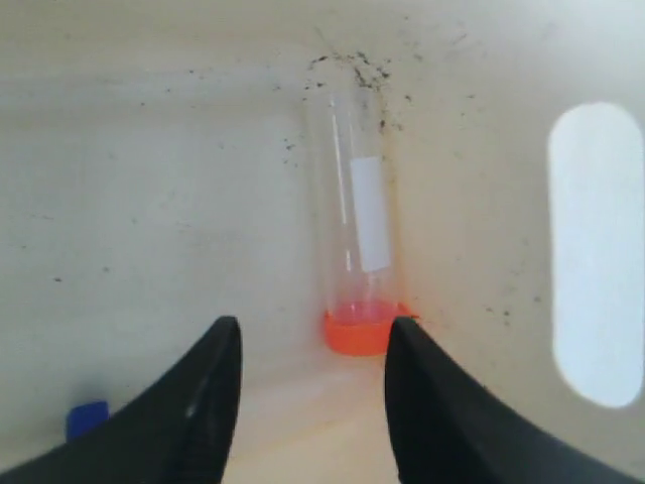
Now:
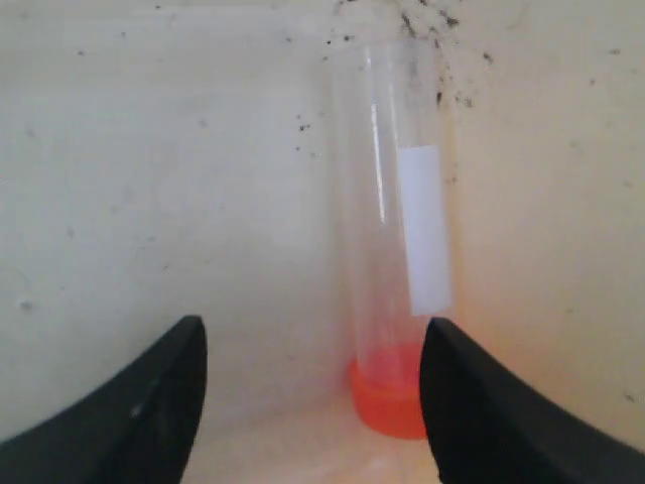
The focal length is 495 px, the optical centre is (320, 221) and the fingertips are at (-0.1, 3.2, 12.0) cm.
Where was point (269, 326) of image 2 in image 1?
[267, 288]
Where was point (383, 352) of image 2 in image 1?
[345, 301]
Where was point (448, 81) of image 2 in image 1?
[387, 113]
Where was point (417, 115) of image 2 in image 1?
[368, 136]
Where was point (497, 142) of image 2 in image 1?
[419, 152]
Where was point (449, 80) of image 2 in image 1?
[388, 112]
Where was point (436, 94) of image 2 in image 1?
[380, 122]
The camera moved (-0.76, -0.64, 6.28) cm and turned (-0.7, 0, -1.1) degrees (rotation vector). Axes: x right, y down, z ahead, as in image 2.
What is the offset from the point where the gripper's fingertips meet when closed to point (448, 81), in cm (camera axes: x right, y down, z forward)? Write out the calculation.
In image 1: (387, 113)
Lens distortion: small
Corrected for the turn = (387, 113) rotated by (0.7, 0, 1.1) degrees = (389, 108)
Shift in x = 389 - 448 = -59 px
Pixels from centre = 389 - 320 = 69 px
Depth = (focal length × move right - pixels from centre × move ahead) / shift = (495 × (-0.76) - 69 × 6.28) / (-59) = (-376.2 - 433.32) / (-59) = -809.52 / (-59) = 13.7 cm
Right of the camera = (x - centre x) × depth / focal length = (448 - 320) × 13.7 / 495 = 3.5 cm
Down from the camera = (y - centre y) × depth / focal length = (81 - 221) × 13.7 / 495 = -3.9 cm
From the fingertips = (right, down, depth) - fingertips = (3.5, -3.9, 13.7) - (-0.1, 3.2, 12.0) = (3.6, -7.1, 1.7) cm
Would closing now pinch that exact spot? no
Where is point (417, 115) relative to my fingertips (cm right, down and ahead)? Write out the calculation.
In image 1: (368, 136)
Lens distortion: small
Corrected for the turn = (368, 136) rotated by (0.7, 0, 1.1) degrees = (370, 131)
Shift in x = 370 - 417 = -47 px
Pixels from centre = 370 - 320 = 50 px
Depth = (focal length × move right - pixels from centre × move ahead) / shift = (495 × (-0.76) - 50 × 6.28) / (-47) = (-376.2 - 314) / (-47) = -690.2 / (-47) = 14.7 cm
Right of the camera = (x - centre x) × depth / focal length = (417 - 320) × 14.7 / 495 = 2.9 cm
Down from the camera = (y - centre y) × depth / focal length = (115 - 221) × 14.7 / 495 = -3.1 cm
From the fingertips = (right, down, depth) - fingertips = (2.9, -3.1, 14.7) - (-0.1, 3.2, 12.0) = (3.0, -6.3, 2.7) cm
Would closing now pinch that exact spot? no
